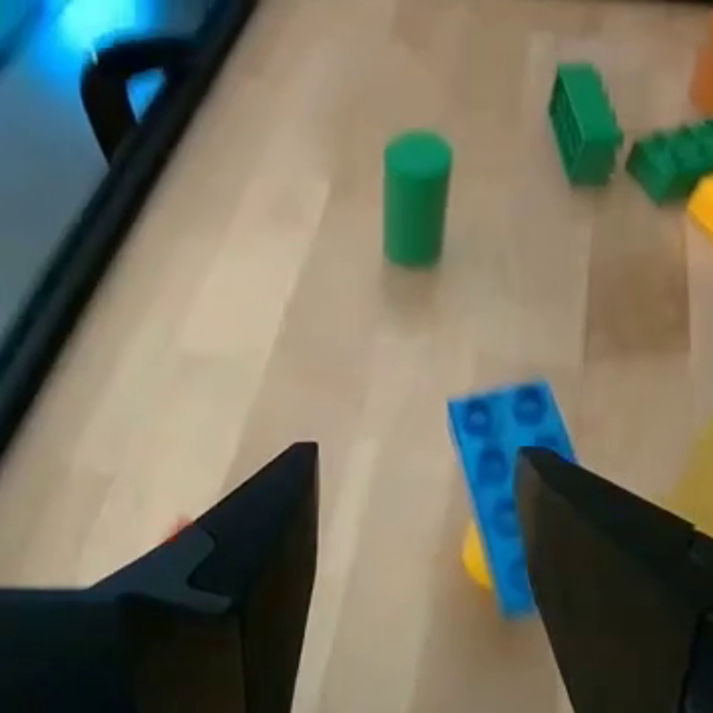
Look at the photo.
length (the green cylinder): 3 inches
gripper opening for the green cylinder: 1 inch
